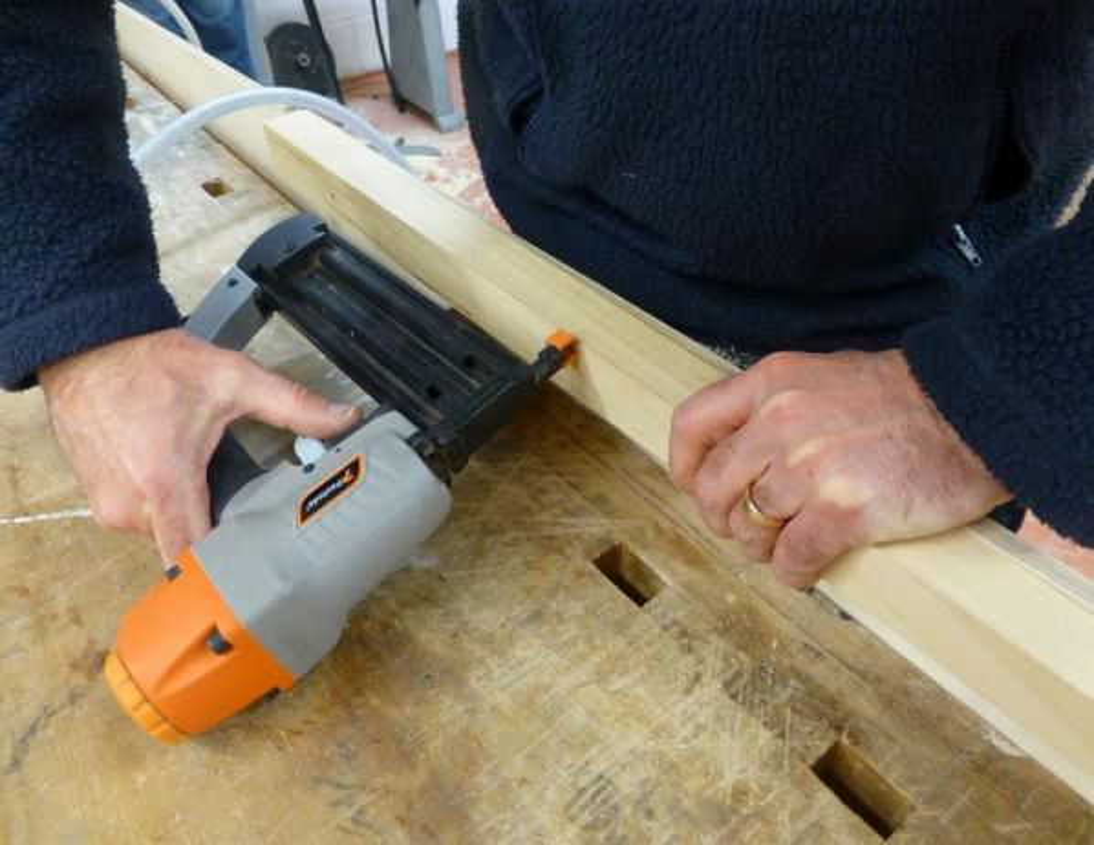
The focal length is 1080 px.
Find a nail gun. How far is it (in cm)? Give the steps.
Pixel: (324, 496)
Opposite edges: (167, 741), (419, 295)
Size in pixels = sqrt((419 - 167)^2 + (741 - 295)^2) = 512 px
Actual size ≈ 21.0 cm
Distance = focal length * actual size / size in pixels = 1080 * 21.0 / 512 = 44.3 cm
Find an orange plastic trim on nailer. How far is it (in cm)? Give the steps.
Pixel: (189, 655)
Opposite edges: (139, 600), (242, 708)
Size in pixels = sqrt((242 - 139)^2 + (708 - 600)^2) = 149 px
Actual size ≈ 5.7 cm
Distance = focal length * actual size / size in pixels = 1080 * 5.7 / 149 = 41.3 cm
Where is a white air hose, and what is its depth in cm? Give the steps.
Pixel: (266, 99)
Opposite edges: (134, 154), (372, 125)
Size in pixels = sqrt((372 - 134)^2 + (154 - 125)^2) = 240 px
Actual size ≈ 15.0 cm
Distance = focal length * actual size / size in pixels = 1080 * 15.0 / 240 = 67.5 cm
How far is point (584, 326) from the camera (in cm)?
51.4
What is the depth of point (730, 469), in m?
0.432
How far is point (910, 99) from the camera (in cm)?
44.2
